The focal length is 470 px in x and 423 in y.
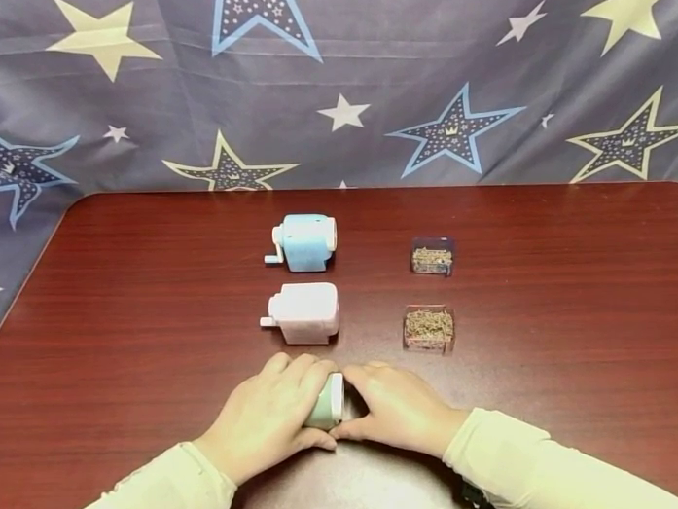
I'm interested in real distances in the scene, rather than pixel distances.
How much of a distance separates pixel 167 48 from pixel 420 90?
30.6 cm

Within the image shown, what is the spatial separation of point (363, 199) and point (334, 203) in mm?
47

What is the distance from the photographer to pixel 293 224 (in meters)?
0.606

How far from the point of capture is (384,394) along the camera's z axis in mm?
443

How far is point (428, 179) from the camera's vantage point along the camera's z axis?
756 mm

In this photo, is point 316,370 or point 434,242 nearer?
point 316,370

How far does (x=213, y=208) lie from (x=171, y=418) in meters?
0.367

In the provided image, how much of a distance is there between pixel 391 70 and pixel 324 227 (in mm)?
225

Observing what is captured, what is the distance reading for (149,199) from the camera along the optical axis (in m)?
0.789

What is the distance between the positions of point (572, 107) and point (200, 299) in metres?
0.567

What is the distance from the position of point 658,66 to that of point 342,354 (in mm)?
551

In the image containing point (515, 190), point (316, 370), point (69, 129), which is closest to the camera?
point (316, 370)

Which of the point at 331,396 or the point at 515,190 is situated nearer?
the point at 331,396

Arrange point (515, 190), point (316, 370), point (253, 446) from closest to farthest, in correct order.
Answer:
point (253, 446) → point (316, 370) → point (515, 190)

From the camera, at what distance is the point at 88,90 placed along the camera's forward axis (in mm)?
607

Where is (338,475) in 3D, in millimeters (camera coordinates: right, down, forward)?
(0, 247, 496)

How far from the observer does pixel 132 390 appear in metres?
0.568

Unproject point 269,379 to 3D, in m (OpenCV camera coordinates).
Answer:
(-0.063, 0.128, 0.453)

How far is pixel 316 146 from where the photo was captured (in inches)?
25.83

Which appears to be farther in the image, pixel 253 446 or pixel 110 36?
pixel 110 36

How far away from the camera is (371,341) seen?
59.2 cm

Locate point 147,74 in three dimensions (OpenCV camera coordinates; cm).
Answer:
(-23.6, -24.7, 58.9)

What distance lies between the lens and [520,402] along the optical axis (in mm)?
528
